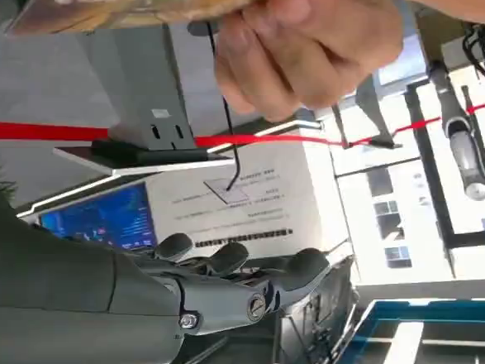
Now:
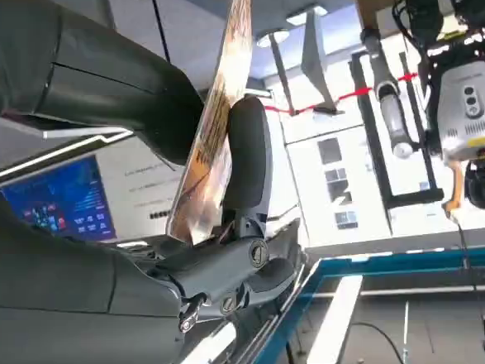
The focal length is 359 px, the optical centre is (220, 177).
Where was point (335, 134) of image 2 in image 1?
[388, 166]
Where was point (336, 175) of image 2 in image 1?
[387, 208]
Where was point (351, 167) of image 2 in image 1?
[403, 200]
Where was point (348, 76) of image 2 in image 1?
[404, 107]
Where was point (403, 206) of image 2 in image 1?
[467, 246]
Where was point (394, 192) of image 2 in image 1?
[456, 230]
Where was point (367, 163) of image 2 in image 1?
[422, 196]
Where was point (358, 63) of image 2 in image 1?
[415, 94]
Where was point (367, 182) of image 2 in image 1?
[425, 218]
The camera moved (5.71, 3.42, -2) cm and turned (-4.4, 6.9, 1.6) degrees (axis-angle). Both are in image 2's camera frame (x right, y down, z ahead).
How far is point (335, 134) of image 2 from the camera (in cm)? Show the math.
Match in image 1: (388, 166)
Lens distortion: small
With the camera's turn undone = (388, 166) rotated by (4.4, -6.9, -1.6) degrees = (338, 136)
Disparity in x = 338 − 335 = 3 px, too small to triangulate
Depth ≈ 538.4 cm
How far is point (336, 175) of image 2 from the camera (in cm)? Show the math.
Match in image 1: (387, 208)
Lens distortion: small
With the camera's turn undone = (387, 208) rotated by (4.4, -6.9, -1.6) degrees = (337, 176)
Disparity in x = 337 − 336 = 1 px, too small to triangulate
Depth ≈ 546.2 cm
